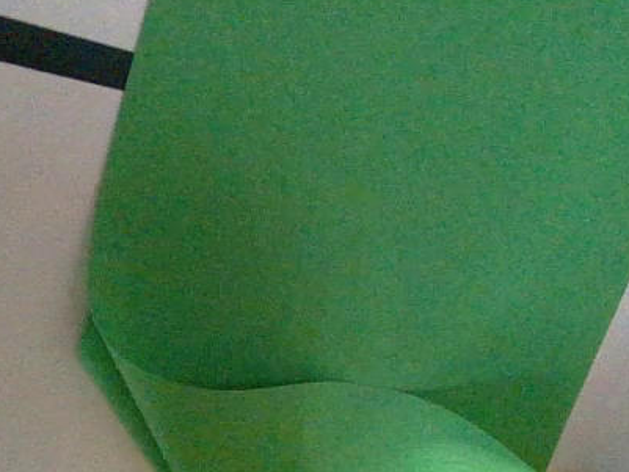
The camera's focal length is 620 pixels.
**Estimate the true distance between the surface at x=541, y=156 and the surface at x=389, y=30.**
Around 3.7 cm, point to point.

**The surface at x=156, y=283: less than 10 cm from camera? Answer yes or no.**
Yes.

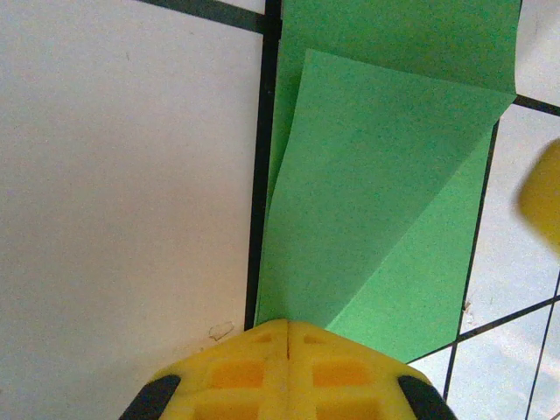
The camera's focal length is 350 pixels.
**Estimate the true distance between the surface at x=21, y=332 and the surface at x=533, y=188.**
Around 9.6 cm, point to point.

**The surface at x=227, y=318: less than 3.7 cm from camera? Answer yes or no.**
No.

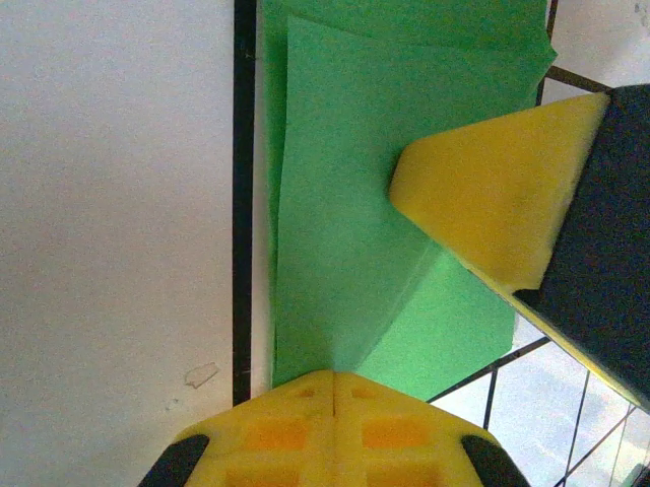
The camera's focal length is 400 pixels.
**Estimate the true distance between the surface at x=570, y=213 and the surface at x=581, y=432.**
Around 22.8 cm, point to point.

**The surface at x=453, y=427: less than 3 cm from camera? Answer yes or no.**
No.

